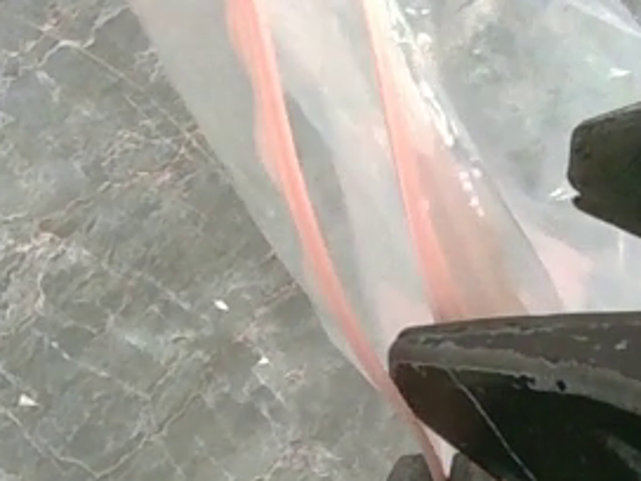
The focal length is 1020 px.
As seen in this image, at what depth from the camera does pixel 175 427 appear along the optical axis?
343mm

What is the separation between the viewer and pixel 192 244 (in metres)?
0.37

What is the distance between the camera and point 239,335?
363mm

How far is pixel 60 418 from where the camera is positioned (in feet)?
1.09

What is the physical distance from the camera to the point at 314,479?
353 mm

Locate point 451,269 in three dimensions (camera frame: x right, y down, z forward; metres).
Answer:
(0.017, 0.004, 0.129)

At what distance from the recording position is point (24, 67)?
37.3 centimetres

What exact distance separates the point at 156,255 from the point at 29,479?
0.09 metres

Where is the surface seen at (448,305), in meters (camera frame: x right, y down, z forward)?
(0.017, 0.008, 0.131)

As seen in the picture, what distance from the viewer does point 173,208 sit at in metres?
0.37

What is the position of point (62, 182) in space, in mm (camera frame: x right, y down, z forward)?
(-85, -18, 362)

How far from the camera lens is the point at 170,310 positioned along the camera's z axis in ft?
1.17

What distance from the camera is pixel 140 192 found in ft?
1.22
